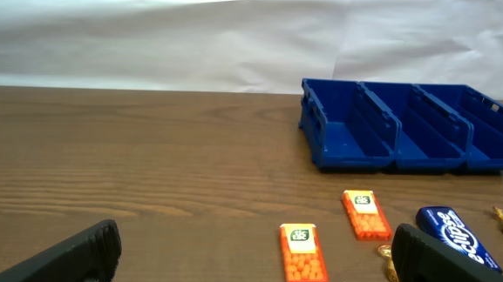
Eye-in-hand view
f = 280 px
Of the blue pack and the orange box located at (303, 260), the object located farther from the end-effector's fingertips is the blue pack.
the way the gold-wrapped candy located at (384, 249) has to move sideways to be horizontally centred in the shot: left.
